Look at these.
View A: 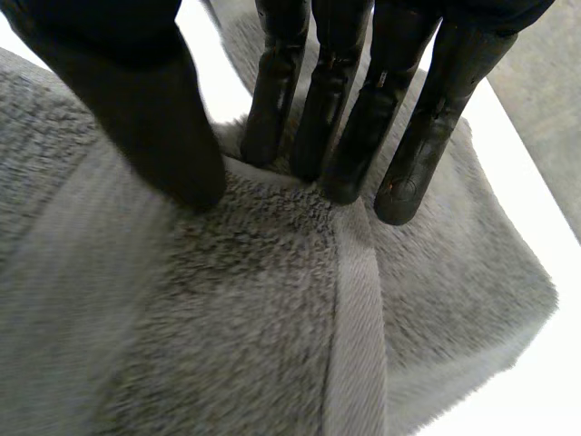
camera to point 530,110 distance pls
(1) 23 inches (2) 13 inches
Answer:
1
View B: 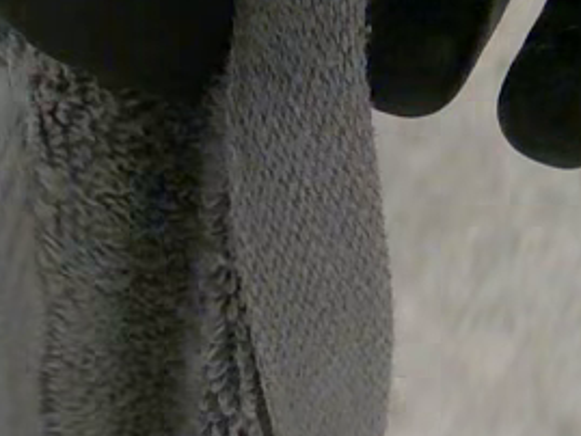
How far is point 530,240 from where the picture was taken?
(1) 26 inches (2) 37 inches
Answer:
1
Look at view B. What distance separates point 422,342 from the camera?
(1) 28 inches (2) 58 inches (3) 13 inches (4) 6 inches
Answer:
1
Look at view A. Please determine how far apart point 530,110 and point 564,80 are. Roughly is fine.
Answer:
2 inches
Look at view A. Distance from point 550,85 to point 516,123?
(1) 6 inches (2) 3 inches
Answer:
2
